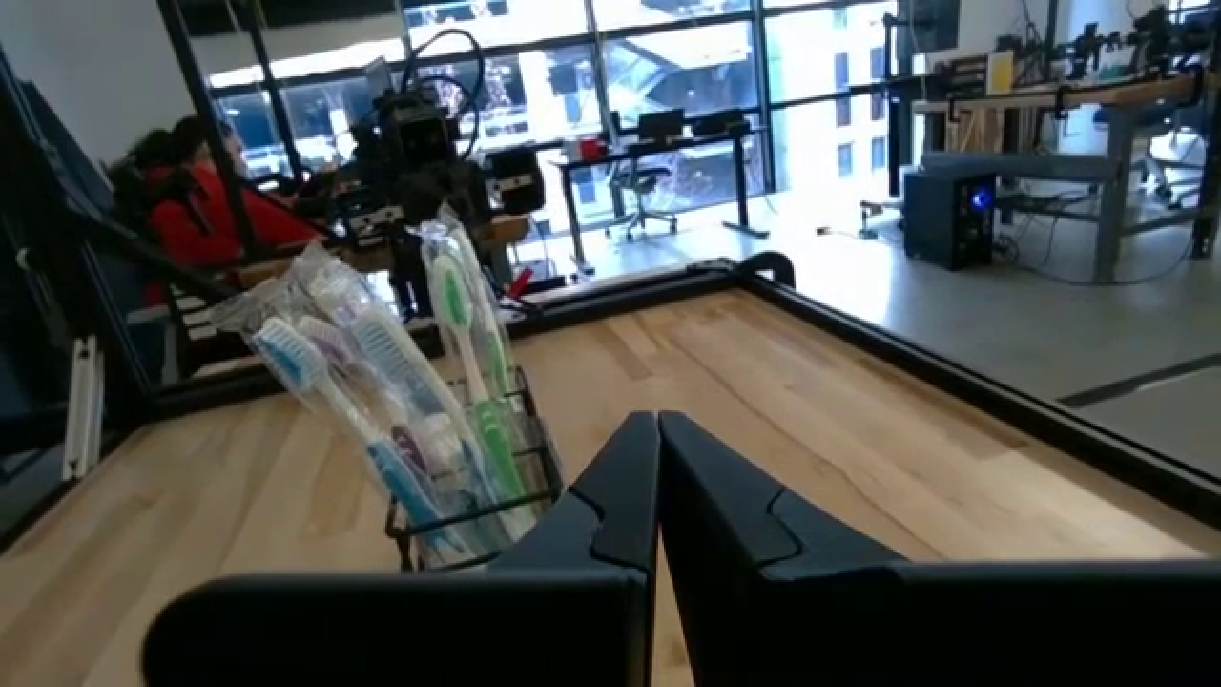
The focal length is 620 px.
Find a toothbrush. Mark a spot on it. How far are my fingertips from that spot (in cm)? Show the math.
Where the fingertips would meet: pixel (667, 444), depth ≈ 10.9 cm
Toothbrush: pixel (455, 315), depth ≈ 26.0 cm
Ahead = object depth − fingertip depth = 26.0 − 10.9 = 15.1 cm
Right of the fingertips ≈ -7.4 cm
Down from the fingertips ≈ -2.8 cm
Straight-line distance = √(ahead² + right² + down²) = √(15.1² + (-7.4)² + (-2.8)²) = 17.0 cm
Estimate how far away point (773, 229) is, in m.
4.34
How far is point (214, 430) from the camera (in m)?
0.63
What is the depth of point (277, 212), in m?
1.70
